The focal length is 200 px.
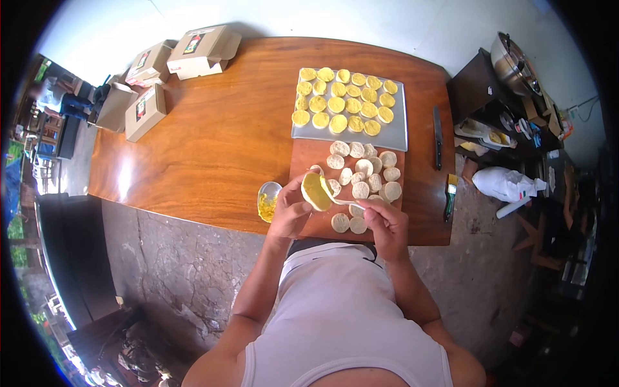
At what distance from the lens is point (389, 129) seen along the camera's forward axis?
2.360 ft

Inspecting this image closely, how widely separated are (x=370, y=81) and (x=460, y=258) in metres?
1.72

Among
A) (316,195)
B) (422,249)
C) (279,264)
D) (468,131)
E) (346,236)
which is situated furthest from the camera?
(422,249)

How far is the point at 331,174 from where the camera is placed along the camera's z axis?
68.9cm

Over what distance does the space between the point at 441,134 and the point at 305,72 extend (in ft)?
2.10

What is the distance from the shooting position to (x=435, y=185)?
27.91 inches

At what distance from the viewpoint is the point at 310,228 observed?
0.68m

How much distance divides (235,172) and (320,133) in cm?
35.5

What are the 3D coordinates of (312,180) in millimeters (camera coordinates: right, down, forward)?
(6, -20, 340)

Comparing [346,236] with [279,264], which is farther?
[346,236]

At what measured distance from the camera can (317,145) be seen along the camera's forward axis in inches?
27.30

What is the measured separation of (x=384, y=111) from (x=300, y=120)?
1.081 feet

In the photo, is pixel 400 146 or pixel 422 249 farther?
pixel 422 249

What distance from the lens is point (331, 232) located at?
674mm

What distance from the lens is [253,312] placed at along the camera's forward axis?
35.7 centimetres

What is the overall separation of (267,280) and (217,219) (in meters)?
0.44

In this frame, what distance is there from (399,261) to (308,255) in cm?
27.4

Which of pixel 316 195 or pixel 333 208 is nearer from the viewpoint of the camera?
pixel 316 195

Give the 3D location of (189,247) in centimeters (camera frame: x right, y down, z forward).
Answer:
(-106.8, 49.8, 149.8)

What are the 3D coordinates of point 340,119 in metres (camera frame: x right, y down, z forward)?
(0.117, -0.268, 0.693)

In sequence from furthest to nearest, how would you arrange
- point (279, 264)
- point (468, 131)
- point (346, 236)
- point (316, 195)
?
point (468, 131)
point (346, 236)
point (279, 264)
point (316, 195)

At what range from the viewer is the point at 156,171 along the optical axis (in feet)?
2.34

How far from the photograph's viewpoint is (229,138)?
28.77 inches
